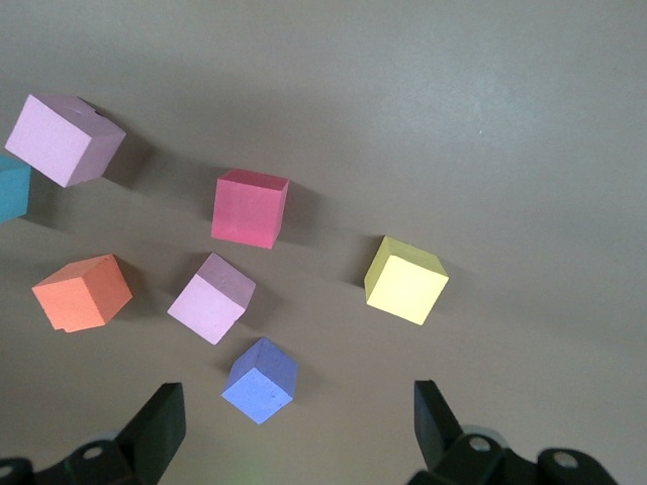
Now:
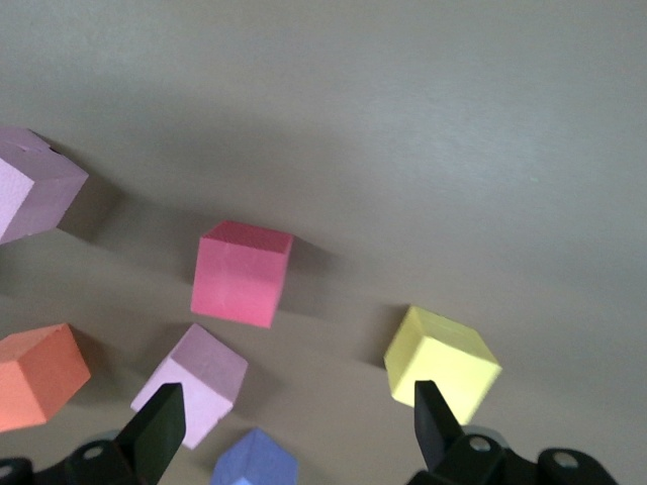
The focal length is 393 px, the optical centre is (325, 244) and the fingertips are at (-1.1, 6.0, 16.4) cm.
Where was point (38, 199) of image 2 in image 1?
[93, 152]
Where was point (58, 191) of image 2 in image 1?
[105, 146]
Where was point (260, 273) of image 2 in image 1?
[264, 206]
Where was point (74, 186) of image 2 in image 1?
[116, 142]
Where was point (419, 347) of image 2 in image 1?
[387, 263]
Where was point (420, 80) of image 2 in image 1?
[387, 51]
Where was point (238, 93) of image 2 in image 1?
[242, 65]
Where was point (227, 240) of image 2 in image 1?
[238, 181]
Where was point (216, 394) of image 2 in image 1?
[232, 302]
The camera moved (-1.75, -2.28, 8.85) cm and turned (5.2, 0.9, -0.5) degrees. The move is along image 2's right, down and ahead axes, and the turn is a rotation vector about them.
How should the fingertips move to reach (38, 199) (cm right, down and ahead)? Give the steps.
Same point in image 1: (93, 152)
Lens distortion: small
With the camera's turn undone = (93, 152) rotated by (-5.2, -0.9, 0.5) degrees = (89, 186)
Disparity in x = 89 - 38 = 51 px
Pixels from centre = 89 - 325 = -236 px
Depth = (focal length * move right - pixels from centre * move ahead) / disparity = (393 * (-1.75) - (-236) * 8.85) / 51 = (-687.75 - (-2088.6)) / 51 = 1400.85 / 51 = 27.5 cm
Right of the camera: about -20.4 cm
Down from the camera: about -3.2 cm
From the fingertips = (right, down, depth) - fingertips = (-20.4, -3.2, 27.5) - (-1.1, 6.0, 16.4) = (-19.3, -9.2, 11.1) cm
Between the fingers? no
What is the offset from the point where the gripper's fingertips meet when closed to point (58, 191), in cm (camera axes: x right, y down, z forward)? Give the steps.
Same point in image 1: (105, 146)
Lens distortion: small
With the camera's turn undone = (105, 146) rotated by (-5.2, -0.9, 0.5) degrees = (102, 181)
Disparity in x = 102 - 58 = 44 px
Pixels from centre = 102 - 325 = -223 px
Depth = (focal length * move right - pixels from centre * move ahead) / disparity = (393 * (-1.75) - (-223) * 8.85) / 44 = (-687.75 - (-1973.55)) / 44 = 1285.8 / 44 = 29.2 cm
Right of the camera: about -20.2 cm
Down from the camera: about -4.0 cm
From the fingertips = (right, down, depth) - fingertips = (-20.2, -4.0, 29.2) - (-1.1, 6.0, 16.4) = (-19.1, -10.0, 12.8) cm
Between the fingers? no
